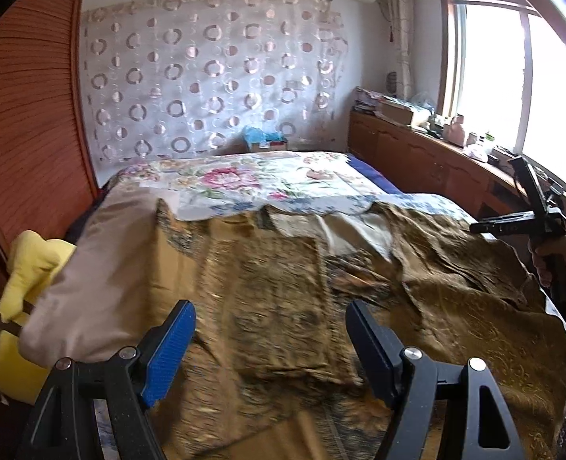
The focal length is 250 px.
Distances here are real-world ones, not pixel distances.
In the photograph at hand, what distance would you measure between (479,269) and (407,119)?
1.69 meters

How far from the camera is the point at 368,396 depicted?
0.14 metres

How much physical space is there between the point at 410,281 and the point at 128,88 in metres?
2.12

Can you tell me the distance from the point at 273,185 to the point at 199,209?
2.452 feet

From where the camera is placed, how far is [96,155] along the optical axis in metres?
1.56

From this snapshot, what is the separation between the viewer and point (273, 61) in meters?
1.67

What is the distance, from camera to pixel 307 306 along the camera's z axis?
0.677 feet

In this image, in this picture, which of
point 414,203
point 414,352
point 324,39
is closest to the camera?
point 414,352

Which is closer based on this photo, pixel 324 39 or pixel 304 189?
pixel 304 189

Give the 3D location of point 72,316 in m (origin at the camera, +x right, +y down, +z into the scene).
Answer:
(-0.179, 0.072, 0.142)

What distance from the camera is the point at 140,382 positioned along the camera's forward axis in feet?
0.18

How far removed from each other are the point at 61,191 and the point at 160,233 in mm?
840

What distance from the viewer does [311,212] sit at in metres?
0.36

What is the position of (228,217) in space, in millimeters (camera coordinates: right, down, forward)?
(-70, -17, 313)

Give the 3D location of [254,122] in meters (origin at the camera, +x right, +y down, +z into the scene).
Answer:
(-0.231, -0.910, 1.928)

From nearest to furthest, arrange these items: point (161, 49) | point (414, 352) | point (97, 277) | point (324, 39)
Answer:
point (414, 352) < point (97, 277) < point (161, 49) < point (324, 39)

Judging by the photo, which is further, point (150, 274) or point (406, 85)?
point (406, 85)

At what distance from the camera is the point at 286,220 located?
1.080ft

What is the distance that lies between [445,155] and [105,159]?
2.56 m

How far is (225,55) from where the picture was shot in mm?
1534

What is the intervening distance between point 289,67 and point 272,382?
7.076 feet

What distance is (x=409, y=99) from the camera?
1.76 metres

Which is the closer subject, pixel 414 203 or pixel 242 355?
pixel 242 355
